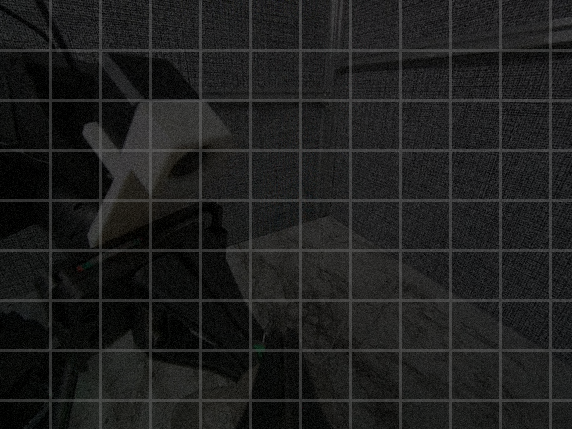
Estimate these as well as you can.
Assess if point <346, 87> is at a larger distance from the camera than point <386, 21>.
Yes

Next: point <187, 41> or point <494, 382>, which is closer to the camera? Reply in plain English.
Point <494, 382>, by the look of it.

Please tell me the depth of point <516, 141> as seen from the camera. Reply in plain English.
43.6 centimeters, roughly.

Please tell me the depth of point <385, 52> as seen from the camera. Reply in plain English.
The camera is 57.5 centimeters from point <385, 52>.

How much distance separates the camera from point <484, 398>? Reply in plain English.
Approximately 36.6 centimeters.

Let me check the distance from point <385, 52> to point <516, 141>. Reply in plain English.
I'd say 33.5 centimeters.

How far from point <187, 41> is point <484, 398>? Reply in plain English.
They're about 83.7 centimeters apart.

